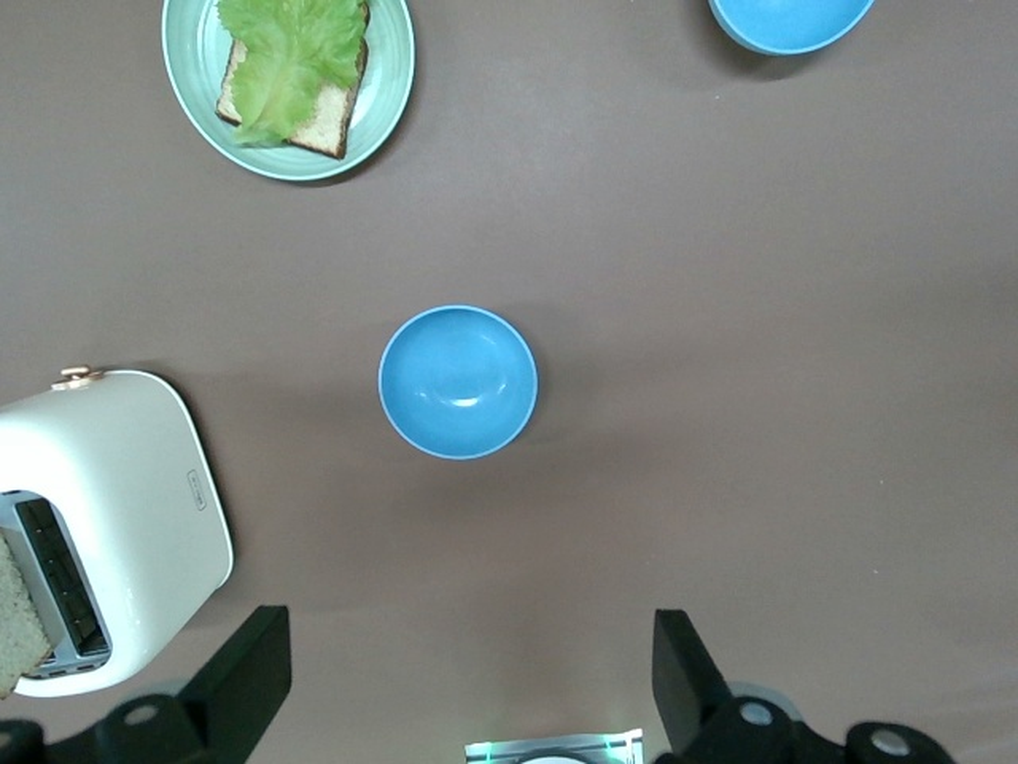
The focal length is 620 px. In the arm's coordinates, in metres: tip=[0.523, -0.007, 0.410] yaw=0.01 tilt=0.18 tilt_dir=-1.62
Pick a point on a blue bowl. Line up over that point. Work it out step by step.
Blue bowl: at (457, 373)
Going straight down, the gripper lands at: (506, 340)
Error right in the image: about -0.045 m
Error up in the image: about -0.032 m
Image right, in the arm's axes = (cos(yaw), sin(yaw)) = (cos(0.01), sin(0.01)) = (1.000, 0.010)
Image up, in the arm's axes = (-sin(yaw), cos(yaw)) = (-0.010, 1.000)
Move = error right * image right + error up * image up = -0.045 * (1.000, 0.010) + (-0.032) * (-0.010, 1.000) = (-0.045, -0.032) m
Target = tip + move = (0.523, -0.007) + (-0.045, -0.032) = (0.478, -0.039) m
Length of the move = sqrt((-0.045)^2 + (-0.032)^2) = 0.055 m
Lined up to begin with (within 0.02 m)? 0.055 >= 0.02, so no
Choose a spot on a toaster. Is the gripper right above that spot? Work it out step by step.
Toaster: at (115, 532)
Going straight down, the gripper lands at: (506, 340)
Error right in the image: about -0.288 m
Error up in the image: about -0.114 m
Image right, in the arm's axes = (cos(yaw), sin(yaw)) = (cos(0.01), sin(0.01)) = (1.000, 0.010)
Image up, in the arm's axes = (-sin(yaw), cos(yaw)) = (-0.010, 1.000)
Move = error right * image right + error up * image up = -0.288 * (1.000, 0.010) + (-0.114) * (-0.010, 1.000) = (-0.287, -0.117) m
Target = tip + move = (0.523, -0.007) + (-0.287, -0.117) = (0.236, -0.124) m
Length of the move = sqrt((-0.287)^2 + (-0.117)^2) = 0.310 m
Lined up (within 0.02 m)? 0.310 >= 0.02, so no
